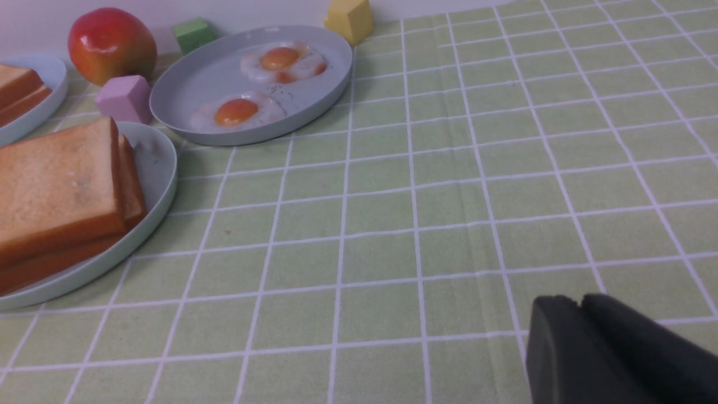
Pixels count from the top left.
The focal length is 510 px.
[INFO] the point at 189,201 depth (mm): 376
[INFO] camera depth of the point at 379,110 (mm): 423
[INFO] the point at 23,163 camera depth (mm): 362
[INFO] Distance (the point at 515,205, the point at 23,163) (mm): 341
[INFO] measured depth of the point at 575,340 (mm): 92
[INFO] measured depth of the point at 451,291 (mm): 283
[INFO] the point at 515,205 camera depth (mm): 322
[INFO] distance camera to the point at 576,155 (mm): 346
